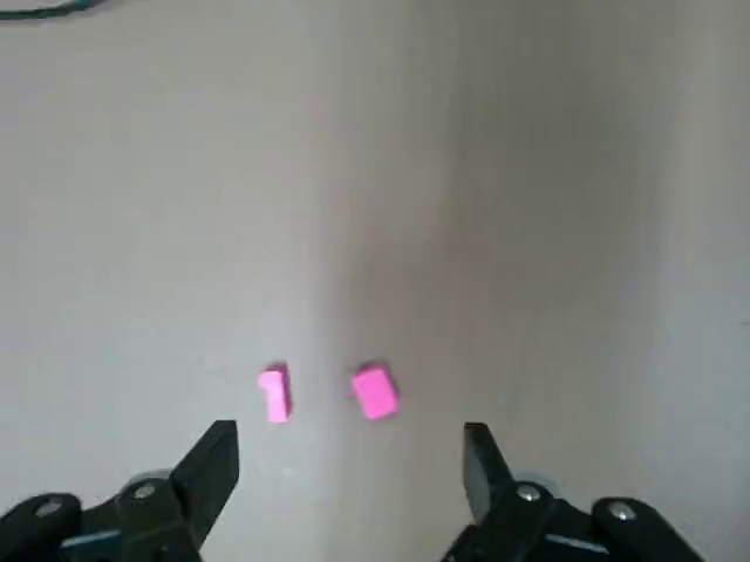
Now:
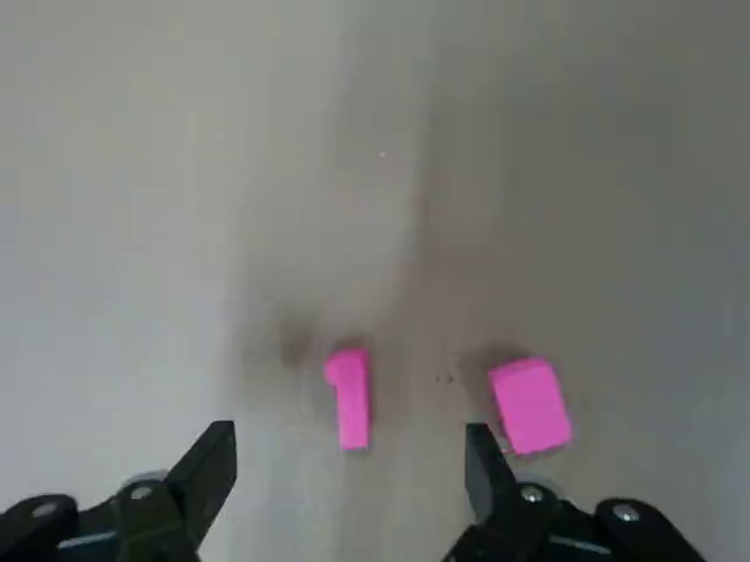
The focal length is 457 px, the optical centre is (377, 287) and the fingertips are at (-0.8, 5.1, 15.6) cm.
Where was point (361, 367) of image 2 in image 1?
[281, 377]
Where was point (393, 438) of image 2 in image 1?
[302, 416]
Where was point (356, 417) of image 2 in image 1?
[279, 406]
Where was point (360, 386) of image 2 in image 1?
[281, 388]
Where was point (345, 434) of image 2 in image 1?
[272, 416]
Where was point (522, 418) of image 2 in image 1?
[369, 399]
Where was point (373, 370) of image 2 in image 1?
[288, 378]
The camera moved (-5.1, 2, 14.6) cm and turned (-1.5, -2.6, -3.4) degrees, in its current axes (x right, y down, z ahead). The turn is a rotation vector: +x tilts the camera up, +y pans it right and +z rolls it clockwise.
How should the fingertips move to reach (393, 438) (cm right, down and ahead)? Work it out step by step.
In image 1: (302, 416)
Lens distortion: small
Without the rotation = (302, 416) rotated by (1.5, 2.6, 3.4) degrees = (317, 398)
Shift in x = 317 - 393 = -76 px
Pixels from centre = 317 - 377 = -60 px
Depth = (focal length * move right - pixels from centre * move ahead) / shift = (457 * (-5.1) - (-60) * 14.6) / (-76) = (-2330.7 - (-876)) / (-76) = -1454.7 / (-76) = 19.1 cm
Right of the camera = (x - centre x) * depth / focal length = (393 - 377) * 19.1 / 457 = 0.7 cm
Down from the camera = (y - centre y) * depth / focal length = (438 - 287) * 19.1 / 457 = 6.3 cm
Offset = (right, down, depth) - fingertips = (0.7, 6.3, 19.1) - (-0.8, 5.1, 15.6) = (1.5, 1.2, 3.5) cm
Would closing now pinch that exact spot? no
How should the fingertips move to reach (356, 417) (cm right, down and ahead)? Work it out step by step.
In image 1: (279, 406)
Lens distortion: small
Without the rotation = (279, 406) rotated by (1.5, 2.6, 3.4) degrees = (295, 387)
Shift in x = 295 - 356 = -61 px
Pixels from centre = 295 - 377 = -82 px
Depth = (focal length * move right - pixels from centre * move ahead) / shift = (457 * (-5.1) - (-82) * 14.6) / (-61) = (-2330.7 - (-1197.2)) / (-61) = -1133.5 / (-61) = 18.6 cm
Right of the camera = (x - centre x) * depth / focal length = (356 - 377) * 18.6 / 457 = -0.9 cm
Down from the camera = (y - centre y) * depth / focal length = (417 - 287) * 18.6 / 457 = 5.3 cm
Offset = (right, down, depth) - fingertips = (-0.9, 5.3, 18.6) - (-0.8, 5.1, 15.6) = (-0.1, 0.2, 3.0) cm
Would closing now pinch that exact spot? no
